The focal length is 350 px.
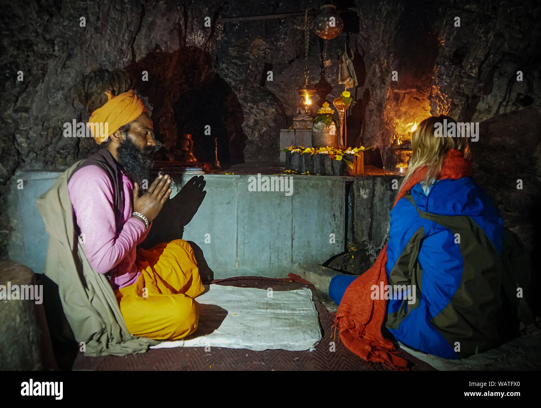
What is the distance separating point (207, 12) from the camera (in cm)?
867

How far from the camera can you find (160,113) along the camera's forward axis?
7.57 meters

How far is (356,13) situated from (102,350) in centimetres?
1035

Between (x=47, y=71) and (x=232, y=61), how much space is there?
654 cm

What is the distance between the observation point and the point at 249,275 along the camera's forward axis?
16.3ft

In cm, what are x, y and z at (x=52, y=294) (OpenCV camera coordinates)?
(-179, 74, 285)

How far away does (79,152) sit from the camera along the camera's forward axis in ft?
15.1

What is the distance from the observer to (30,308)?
7.52 ft

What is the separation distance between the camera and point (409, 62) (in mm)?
6836

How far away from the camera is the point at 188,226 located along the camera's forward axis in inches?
192

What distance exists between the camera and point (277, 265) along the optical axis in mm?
4973

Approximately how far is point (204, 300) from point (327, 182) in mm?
2315

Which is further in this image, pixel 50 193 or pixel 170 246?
pixel 170 246

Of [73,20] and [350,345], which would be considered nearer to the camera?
[350,345]

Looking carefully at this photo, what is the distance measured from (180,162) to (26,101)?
8.50ft

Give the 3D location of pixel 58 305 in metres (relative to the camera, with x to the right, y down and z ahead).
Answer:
(-1.75, 0.83, 2.86)

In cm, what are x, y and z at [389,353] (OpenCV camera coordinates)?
(103, 129, 300)

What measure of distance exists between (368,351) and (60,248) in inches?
106

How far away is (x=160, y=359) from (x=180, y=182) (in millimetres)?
2496

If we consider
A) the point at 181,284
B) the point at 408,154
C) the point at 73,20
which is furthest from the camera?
the point at 408,154

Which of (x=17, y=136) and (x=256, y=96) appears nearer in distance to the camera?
(x=17, y=136)

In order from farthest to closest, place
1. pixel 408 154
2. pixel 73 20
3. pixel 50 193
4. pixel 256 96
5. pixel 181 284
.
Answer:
pixel 256 96 > pixel 408 154 > pixel 73 20 > pixel 181 284 > pixel 50 193

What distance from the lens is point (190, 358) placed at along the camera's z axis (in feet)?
9.80
